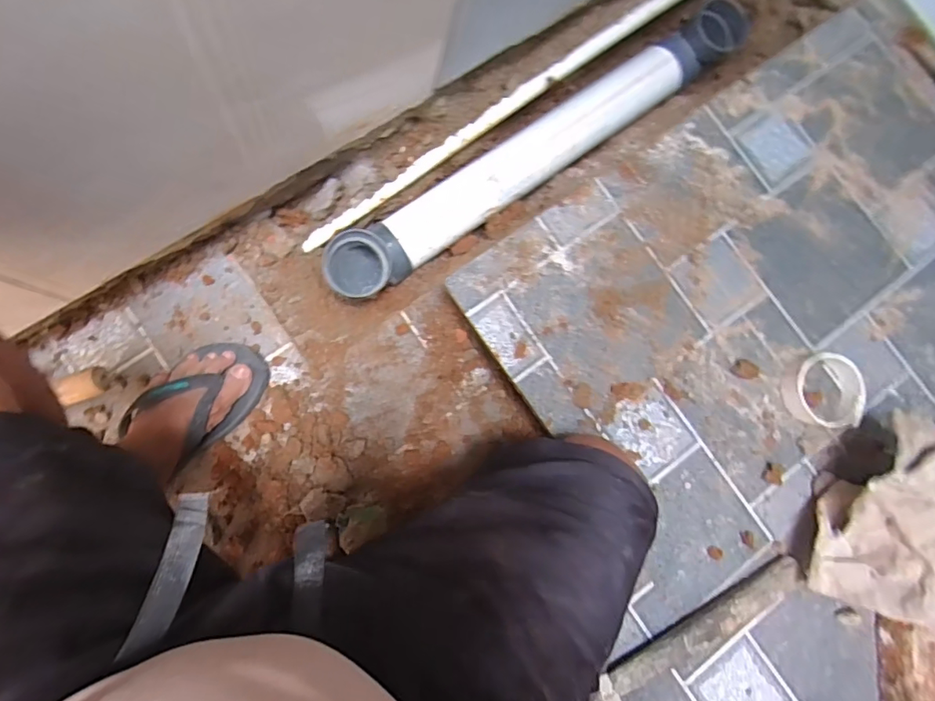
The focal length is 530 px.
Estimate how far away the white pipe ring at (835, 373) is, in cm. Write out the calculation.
Edges: (782, 390), (867, 390)
Physical span ≈ 10.8 cm
Apparent span = 867 − 782 = 85 px
Distance from the camera = focal length × physical span ÷ apparent span = 530 × 10.8 ÷ 85 = 67.3 cm
